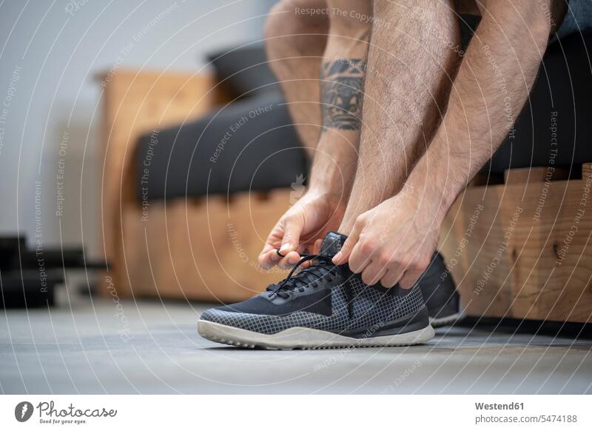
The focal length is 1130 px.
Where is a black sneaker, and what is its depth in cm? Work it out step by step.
Location: (322, 312)
Edge pixels: (200, 318), (424, 307)
Size in pixels = √((424 - 200)² + (318 - 307)²) = 224 px
Actual size ≈ 28.7 cm
Distance from the camera = focal length × actual size / size in pixels = 1130 × 28.7 / 224 = 144.8 cm
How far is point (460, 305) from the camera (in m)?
1.764
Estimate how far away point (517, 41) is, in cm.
146.8
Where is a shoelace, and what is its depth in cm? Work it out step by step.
Location: (305, 275)
Edge pixels: (268, 295), (331, 261)
Size in pixels = √((331 - 268)² + (295 - 261)²) = 72 px
Actual size ≈ 9.1 cm
Distance from the camera = focal length × actual size / size in pixels = 1130 × 9.1 / 72 = 142.8 cm
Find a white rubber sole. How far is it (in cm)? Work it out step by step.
Location: (304, 338)
Edge pixels: (197, 331), (431, 338)
Size in pixels = √((431 - 197)² + (338 - 331)²) = 234 px
Actual size ≈ 29.2 cm
Distance from the camera = focal length × actual size / size in pixels = 1130 × 29.2 / 234 = 141.0 cm
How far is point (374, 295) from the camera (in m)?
1.470
